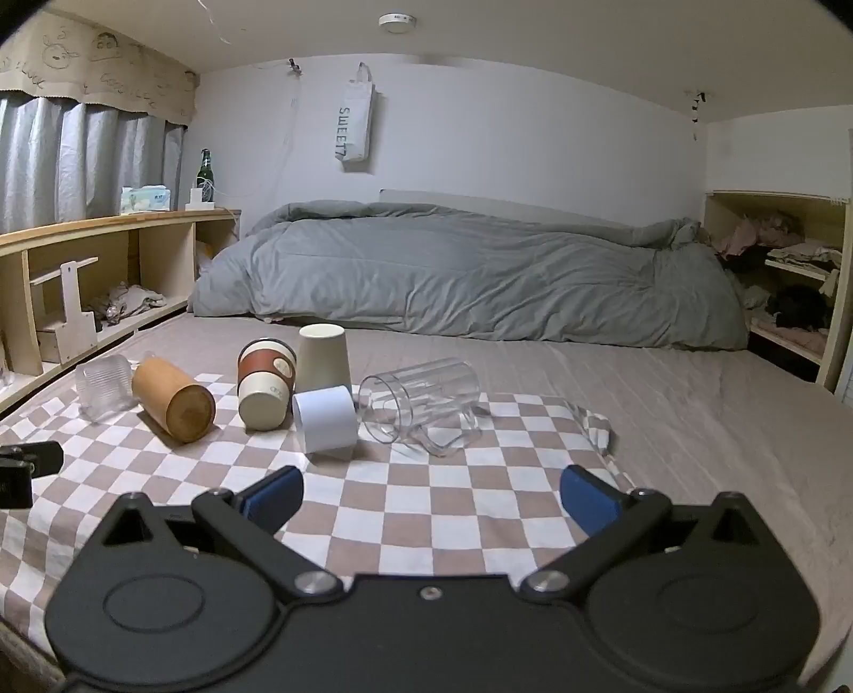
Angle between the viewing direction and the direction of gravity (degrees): 71°
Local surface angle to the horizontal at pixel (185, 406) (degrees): 87°
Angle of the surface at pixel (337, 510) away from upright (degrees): 87°
